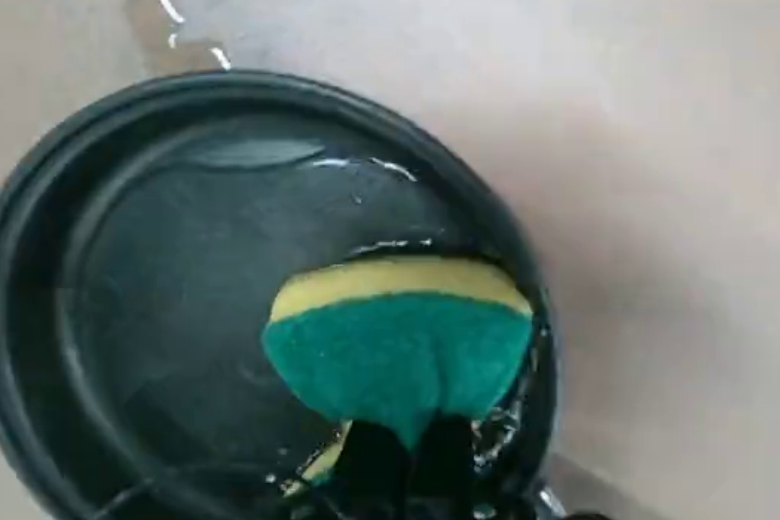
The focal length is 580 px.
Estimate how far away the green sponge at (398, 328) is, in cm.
14.7
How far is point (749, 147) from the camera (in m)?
0.158
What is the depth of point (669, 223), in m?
0.165
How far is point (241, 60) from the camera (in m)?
0.162
